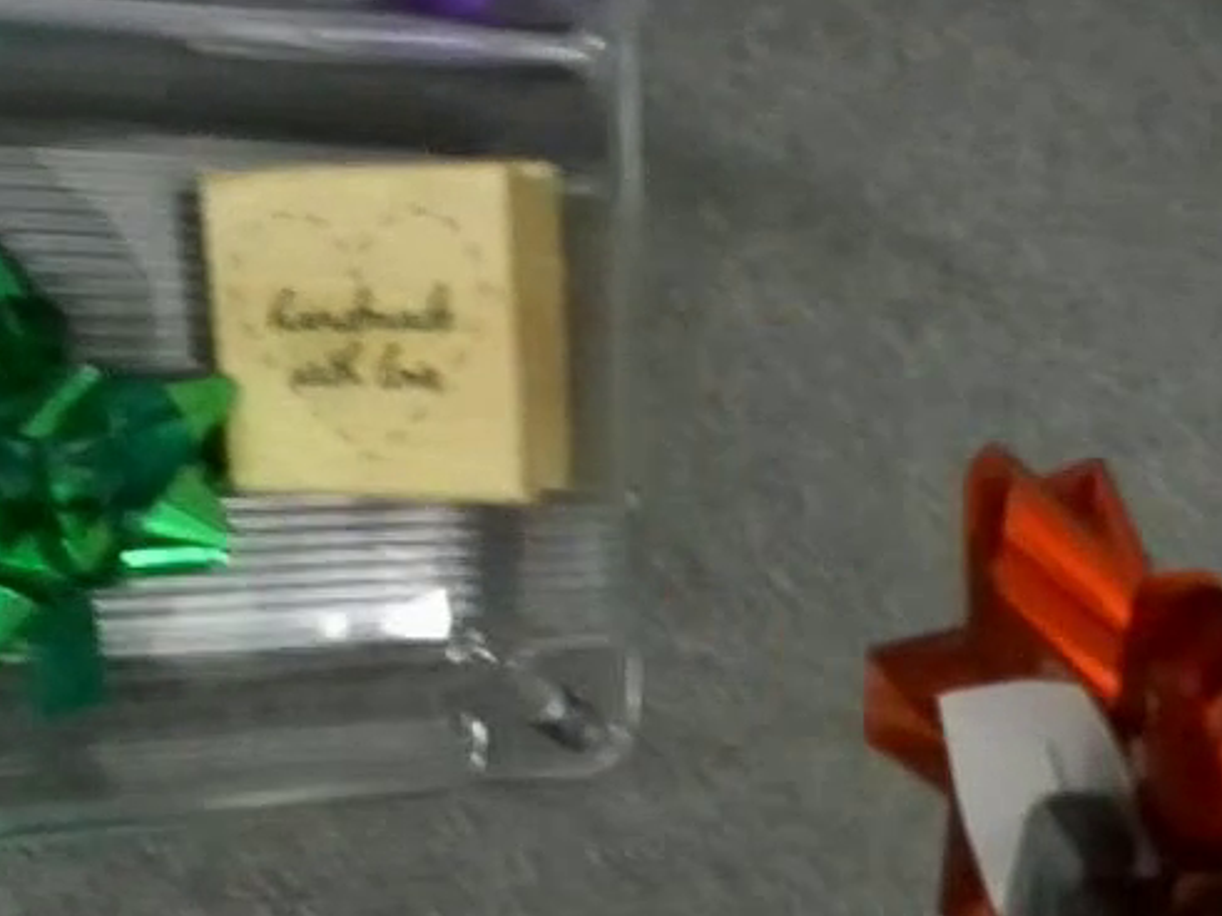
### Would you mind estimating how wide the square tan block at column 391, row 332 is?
5.7 centimeters

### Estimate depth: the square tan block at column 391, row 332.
27.9 centimeters

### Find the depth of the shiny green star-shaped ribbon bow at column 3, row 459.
27.6 centimeters

